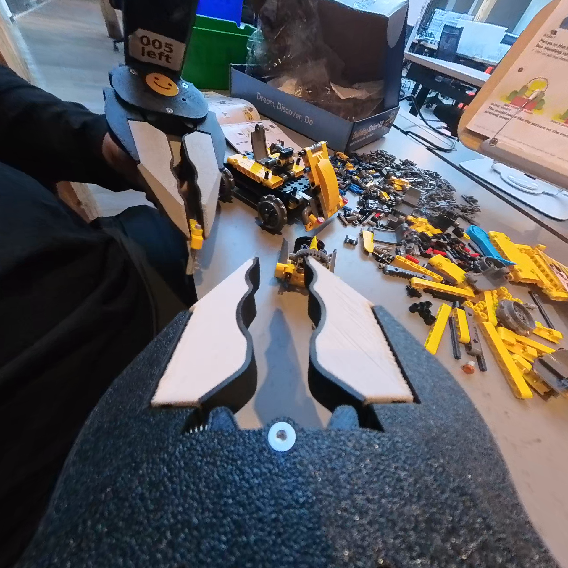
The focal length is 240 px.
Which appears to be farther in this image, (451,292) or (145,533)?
(451,292)

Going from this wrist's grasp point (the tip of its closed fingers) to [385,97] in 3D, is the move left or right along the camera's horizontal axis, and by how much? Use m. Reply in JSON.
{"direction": "right", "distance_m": 0.202}

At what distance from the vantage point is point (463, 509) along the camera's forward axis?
0.04 metres

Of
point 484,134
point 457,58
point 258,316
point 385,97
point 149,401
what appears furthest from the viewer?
point 457,58

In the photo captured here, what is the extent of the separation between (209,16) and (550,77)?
2.957ft

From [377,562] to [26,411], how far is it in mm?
196

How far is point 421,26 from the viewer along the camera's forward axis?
3.92 meters

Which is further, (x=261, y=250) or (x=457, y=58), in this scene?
(x=457, y=58)

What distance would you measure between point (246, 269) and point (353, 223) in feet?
0.78

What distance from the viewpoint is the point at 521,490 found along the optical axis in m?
0.16

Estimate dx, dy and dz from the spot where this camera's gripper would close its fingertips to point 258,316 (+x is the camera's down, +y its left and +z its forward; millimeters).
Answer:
(42, 22, 53)

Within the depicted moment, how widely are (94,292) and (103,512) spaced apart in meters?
0.19

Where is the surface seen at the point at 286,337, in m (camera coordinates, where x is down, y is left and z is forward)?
(0.045, -0.002, 0.197)

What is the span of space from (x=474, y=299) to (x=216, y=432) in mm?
311

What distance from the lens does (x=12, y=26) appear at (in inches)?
118.72

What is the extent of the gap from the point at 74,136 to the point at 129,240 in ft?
0.41

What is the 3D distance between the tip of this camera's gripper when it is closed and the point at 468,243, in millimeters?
325

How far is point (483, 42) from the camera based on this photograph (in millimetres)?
3130

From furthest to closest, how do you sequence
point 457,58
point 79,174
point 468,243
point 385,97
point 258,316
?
1. point 457,58
2. point 385,97
3. point 468,243
4. point 79,174
5. point 258,316

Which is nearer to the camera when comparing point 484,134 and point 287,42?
point 484,134

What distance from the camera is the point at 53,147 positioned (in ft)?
0.85

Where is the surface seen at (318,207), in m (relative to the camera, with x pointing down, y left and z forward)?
(-0.089, -0.040, 0.277)

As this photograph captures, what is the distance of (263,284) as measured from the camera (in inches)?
9.02

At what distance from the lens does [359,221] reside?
0.33 metres

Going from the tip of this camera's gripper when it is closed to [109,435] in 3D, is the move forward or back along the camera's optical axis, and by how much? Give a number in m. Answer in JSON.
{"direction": "back", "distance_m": 0.098}

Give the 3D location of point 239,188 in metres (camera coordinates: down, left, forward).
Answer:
(-0.121, 0.056, 0.302)

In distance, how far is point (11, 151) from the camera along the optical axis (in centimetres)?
26.1
